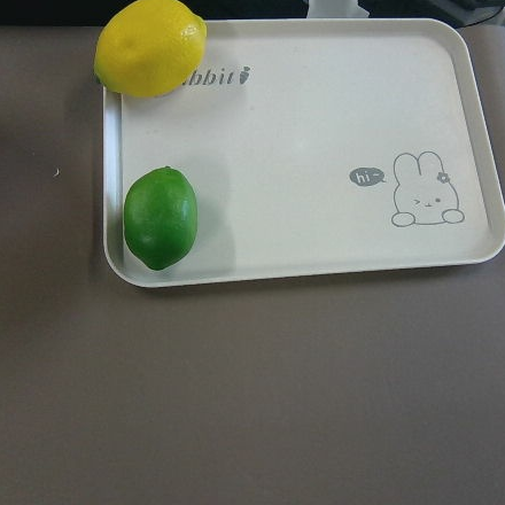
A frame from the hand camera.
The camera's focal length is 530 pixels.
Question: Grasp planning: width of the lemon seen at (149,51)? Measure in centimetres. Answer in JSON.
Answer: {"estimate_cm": 8.5}

